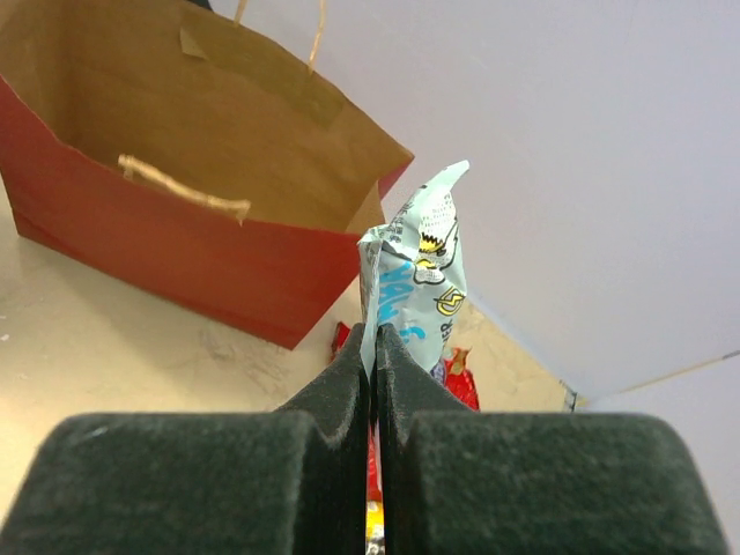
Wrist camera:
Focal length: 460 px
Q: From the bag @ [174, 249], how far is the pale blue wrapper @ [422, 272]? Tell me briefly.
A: Close to 12.7 inches.
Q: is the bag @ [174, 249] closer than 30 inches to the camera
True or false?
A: True.
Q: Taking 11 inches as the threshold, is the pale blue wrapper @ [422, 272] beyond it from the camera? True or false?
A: False.
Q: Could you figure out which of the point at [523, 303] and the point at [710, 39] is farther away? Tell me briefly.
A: Looks like the point at [523, 303].
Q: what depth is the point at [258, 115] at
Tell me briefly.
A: Depth: 17.6 inches.
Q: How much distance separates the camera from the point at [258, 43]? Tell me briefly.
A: I'd estimate 15.5 inches.
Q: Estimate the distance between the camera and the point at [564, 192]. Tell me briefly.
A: 23.9 inches, roughly.
